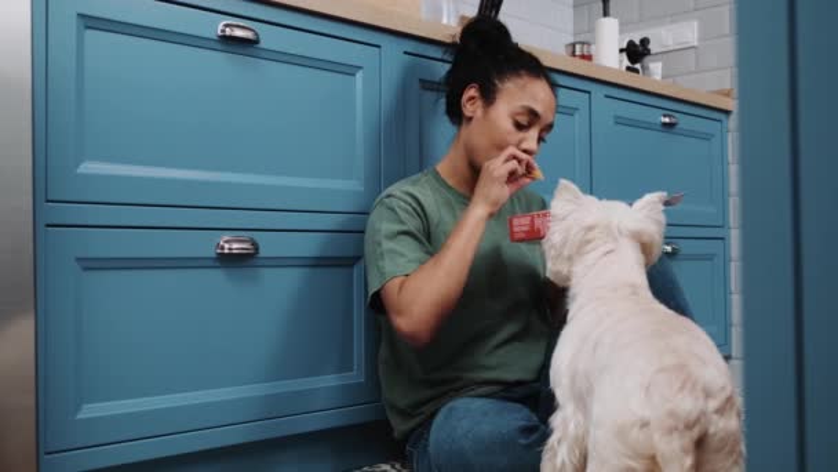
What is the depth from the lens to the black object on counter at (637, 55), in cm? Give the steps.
Edge pixels: (640, 37), (640, 73)
Actual size across the line of sight ≈ 13.0 cm
Size in the image = 73 - 37 = 36 px
Focal length ≈ 760 px
Depth = focal length · actual size / size in the image = 760 · 13.0 / 36 = 274.4 cm
